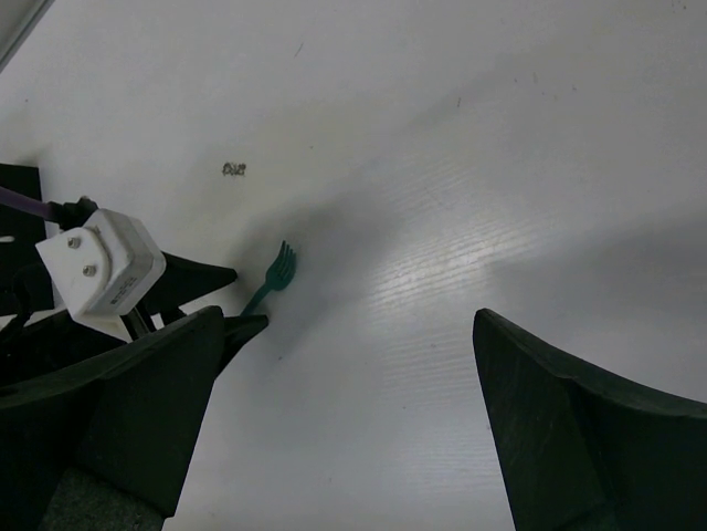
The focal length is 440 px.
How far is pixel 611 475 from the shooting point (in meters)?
0.07

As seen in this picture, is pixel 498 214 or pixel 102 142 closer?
pixel 498 214

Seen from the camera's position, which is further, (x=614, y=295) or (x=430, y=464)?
(x=430, y=464)

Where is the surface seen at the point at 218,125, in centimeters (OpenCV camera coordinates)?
(-13.1, -12.3, 38.9)

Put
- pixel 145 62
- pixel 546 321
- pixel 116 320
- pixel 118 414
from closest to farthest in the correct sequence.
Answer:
pixel 118 414
pixel 116 320
pixel 546 321
pixel 145 62

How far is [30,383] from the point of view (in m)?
0.08

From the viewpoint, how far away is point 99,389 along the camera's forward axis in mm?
81

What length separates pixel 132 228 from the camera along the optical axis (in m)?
0.22

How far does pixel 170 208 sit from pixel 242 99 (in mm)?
136

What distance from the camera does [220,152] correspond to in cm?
38.9

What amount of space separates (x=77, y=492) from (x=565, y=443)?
88mm

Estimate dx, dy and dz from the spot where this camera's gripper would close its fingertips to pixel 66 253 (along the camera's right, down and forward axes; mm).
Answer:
(-141, -23, 63)

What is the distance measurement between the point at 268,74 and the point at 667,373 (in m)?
0.35

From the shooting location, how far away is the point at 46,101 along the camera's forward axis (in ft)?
1.78

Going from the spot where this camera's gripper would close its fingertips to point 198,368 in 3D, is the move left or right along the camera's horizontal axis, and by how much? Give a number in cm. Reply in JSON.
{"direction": "left", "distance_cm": 4.3}

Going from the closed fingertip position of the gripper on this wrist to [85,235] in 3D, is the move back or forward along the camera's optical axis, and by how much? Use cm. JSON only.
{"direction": "forward", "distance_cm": 5.9}

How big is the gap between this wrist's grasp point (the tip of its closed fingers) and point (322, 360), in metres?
0.21

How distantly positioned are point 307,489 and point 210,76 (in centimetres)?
37.1

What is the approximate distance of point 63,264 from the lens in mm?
212

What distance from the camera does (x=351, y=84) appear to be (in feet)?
1.04

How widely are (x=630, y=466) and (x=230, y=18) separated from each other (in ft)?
1.39

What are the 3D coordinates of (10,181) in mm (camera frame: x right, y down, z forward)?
(-438, -100, 532)

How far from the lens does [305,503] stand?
0.36 meters

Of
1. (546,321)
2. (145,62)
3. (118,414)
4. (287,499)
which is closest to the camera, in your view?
(118,414)

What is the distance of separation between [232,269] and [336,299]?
10.6cm

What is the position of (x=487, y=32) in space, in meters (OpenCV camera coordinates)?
(0.077, -0.142, 0.266)
